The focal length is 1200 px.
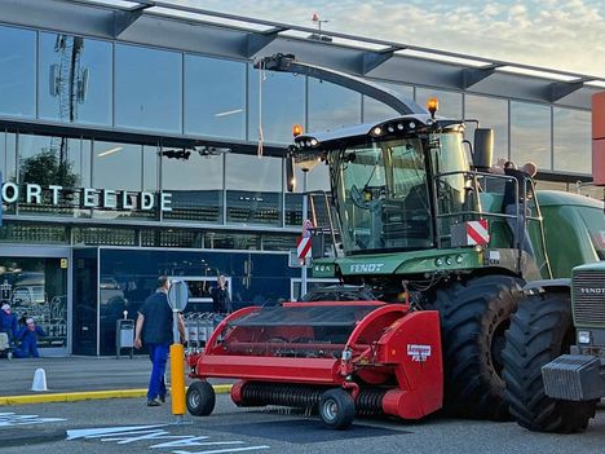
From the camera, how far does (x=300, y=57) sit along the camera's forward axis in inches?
1259

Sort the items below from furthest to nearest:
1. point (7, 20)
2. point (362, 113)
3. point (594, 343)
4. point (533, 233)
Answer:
point (362, 113)
point (7, 20)
point (533, 233)
point (594, 343)

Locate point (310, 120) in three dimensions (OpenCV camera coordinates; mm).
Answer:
(218, -2850, 32354)

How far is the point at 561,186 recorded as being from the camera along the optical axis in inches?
1478

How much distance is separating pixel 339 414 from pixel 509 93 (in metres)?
24.2

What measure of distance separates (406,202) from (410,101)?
4.74ft

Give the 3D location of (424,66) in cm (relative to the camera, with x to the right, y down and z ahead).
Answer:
(343, -453, 3422)

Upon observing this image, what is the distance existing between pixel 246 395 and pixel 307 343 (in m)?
1.24

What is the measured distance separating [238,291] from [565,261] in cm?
1456

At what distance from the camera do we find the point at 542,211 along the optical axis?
18105mm

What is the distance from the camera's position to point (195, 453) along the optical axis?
11667 millimetres

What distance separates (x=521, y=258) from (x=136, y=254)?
578 inches

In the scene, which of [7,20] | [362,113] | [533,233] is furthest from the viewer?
[362,113]

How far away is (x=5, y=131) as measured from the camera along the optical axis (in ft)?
90.6

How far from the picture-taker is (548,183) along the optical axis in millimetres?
37000

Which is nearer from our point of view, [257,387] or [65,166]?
[257,387]

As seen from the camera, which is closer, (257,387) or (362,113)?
(257,387)

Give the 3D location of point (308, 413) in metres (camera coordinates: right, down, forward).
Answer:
(0.06, 2.23, 14.54)

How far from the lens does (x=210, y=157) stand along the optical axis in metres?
31.1

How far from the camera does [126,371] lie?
23547mm

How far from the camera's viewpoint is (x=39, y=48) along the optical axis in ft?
90.4

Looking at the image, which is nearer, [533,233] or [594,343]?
[594,343]

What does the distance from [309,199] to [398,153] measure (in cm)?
172
